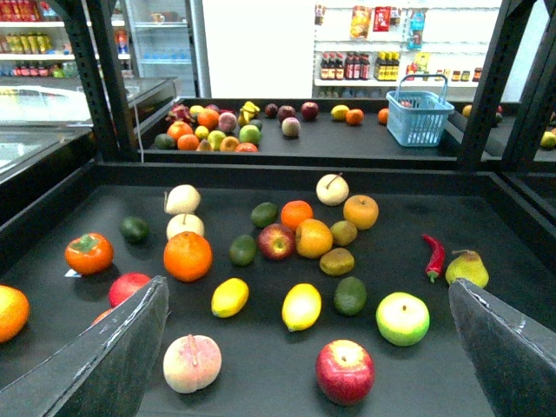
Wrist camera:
Suppose the planner flips the frame vertically. Which side, left or right, holds the red chili at [433, 269]?
Answer: right
After a vertical flip of this frame, where would the red chili at [433, 269] appear: left or right?
Answer: right
Copying the photo's arrangement of the red apple at [344, 367] and the dark green fruit at [244, 247] onto a shelf, which side would the dark green fruit at [244, 247] occupy, left or right?
Answer: left
In top-left-origin pixel coordinates, is the y of the red apple at [344, 367] minus the y of the lemon at [301, 301] negative or positive?
Answer: positive
Moving the red apple at [344, 367] and the dark green fruit at [244, 247] only sideways so that one eclipses the other as seen from the camera, which does the eclipsing, the dark green fruit at [244, 247] or the red apple at [344, 367]?
Answer: the red apple
Which way would a fan aimed from the red apple at [344, 367] at the dark green fruit at [244, 247] push the air, left or right as seen by the camera?
Answer: left
